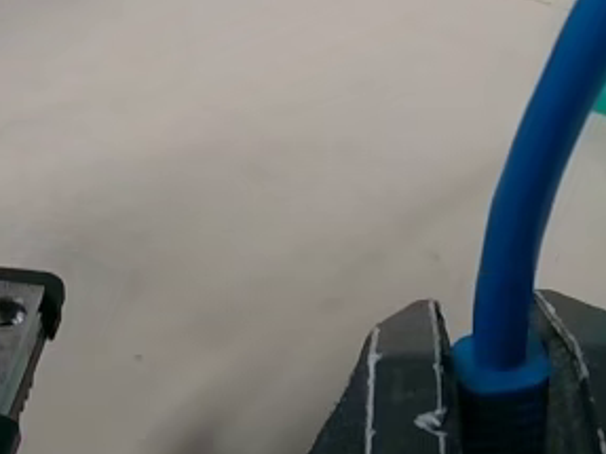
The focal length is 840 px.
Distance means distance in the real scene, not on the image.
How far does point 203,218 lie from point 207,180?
0.02 meters

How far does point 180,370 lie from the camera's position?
0.17m

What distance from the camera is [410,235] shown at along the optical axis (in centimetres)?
19.6

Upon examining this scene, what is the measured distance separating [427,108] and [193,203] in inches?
2.88

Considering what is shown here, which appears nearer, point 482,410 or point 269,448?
point 482,410

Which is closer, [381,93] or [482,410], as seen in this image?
[482,410]

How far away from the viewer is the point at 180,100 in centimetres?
26.5

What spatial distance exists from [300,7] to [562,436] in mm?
259

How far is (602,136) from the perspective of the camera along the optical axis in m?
0.22

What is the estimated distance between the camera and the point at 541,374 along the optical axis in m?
0.08

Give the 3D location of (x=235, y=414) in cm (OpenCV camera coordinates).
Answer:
(-1.3, 3.6, 16.2)

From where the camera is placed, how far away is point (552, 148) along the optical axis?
6.7cm

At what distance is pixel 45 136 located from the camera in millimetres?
258

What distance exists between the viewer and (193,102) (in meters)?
0.26

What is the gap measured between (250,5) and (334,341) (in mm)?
181

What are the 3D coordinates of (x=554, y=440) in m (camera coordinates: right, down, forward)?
(0.023, 0.020, 0.074)

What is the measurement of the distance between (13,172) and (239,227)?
2.94 inches

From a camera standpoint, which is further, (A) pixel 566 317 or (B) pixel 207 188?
(B) pixel 207 188

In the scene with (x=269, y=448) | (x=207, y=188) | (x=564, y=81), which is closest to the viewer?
(x=564, y=81)

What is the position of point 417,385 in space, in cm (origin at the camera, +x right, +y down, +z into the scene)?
(1.0, 1.4, 7.4)

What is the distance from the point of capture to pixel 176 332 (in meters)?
0.18

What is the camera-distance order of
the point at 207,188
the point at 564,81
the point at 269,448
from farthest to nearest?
the point at 207,188
the point at 269,448
the point at 564,81

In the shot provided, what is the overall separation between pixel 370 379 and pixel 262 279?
117 millimetres
